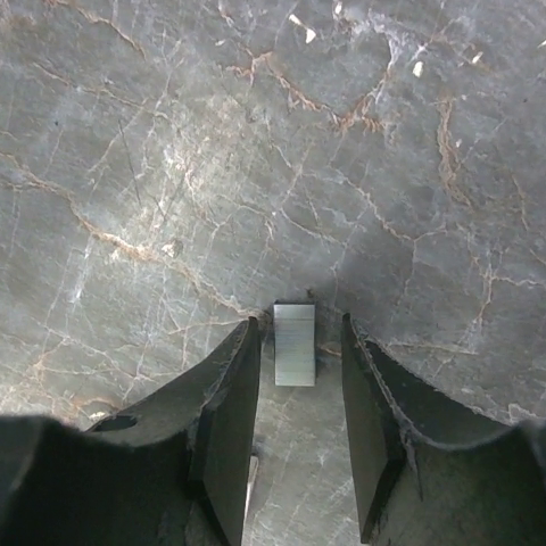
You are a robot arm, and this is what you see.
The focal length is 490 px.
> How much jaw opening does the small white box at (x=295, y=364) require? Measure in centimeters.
The small white box at (x=295, y=364) is roughly 1.2 cm across.
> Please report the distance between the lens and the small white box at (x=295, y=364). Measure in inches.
The z-distance from the camera to the small white box at (x=295, y=364) is 6.1 in.
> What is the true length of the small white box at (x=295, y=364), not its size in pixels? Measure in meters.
Based on the photo, the length of the small white box at (x=295, y=364) is estimated at 0.027 m.
